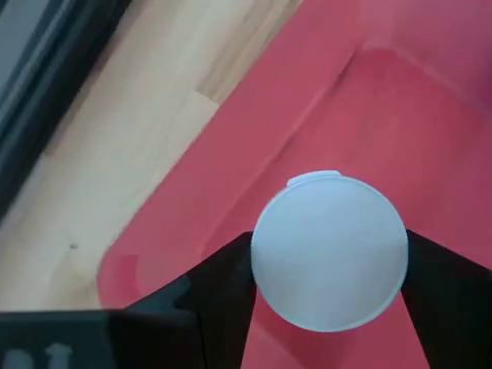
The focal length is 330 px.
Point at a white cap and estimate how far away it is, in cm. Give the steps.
Position in the image: (330, 235)
Edge pixels: (299, 326), (359, 180)
Size in pixels = √((359 − 299)² + (326 − 180)²) = 158 px
Physical size ≈ 4.5 cm
Depth = focal length × physical size ÷ size in pixels = 330 × 4.5 ÷ 158 = 9.4 cm
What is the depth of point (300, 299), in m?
0.095
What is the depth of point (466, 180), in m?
0.174
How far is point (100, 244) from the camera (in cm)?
20.8
